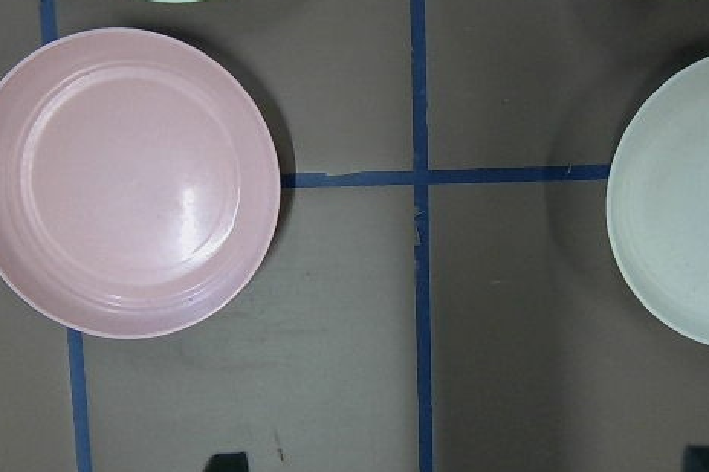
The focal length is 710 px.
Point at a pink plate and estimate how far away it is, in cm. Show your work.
Location: (124, 174)
Opposite edges: (123, 29), (123, 336)
Apparent size = 336 - 29 = 307 px
Actual size ≈ 20.0 cm
Depth = focal length * actual size / apparent size = 710 * 20.0 / 307 = 46.3 cm
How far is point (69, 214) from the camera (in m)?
0.476
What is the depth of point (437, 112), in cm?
48.0
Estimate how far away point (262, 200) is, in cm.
47.2
